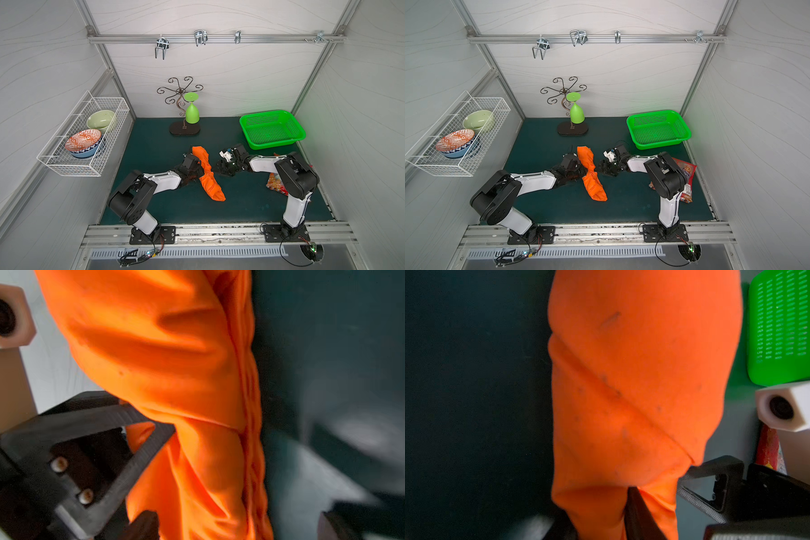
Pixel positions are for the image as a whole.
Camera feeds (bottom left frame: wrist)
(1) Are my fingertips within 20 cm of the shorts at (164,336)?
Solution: Yes
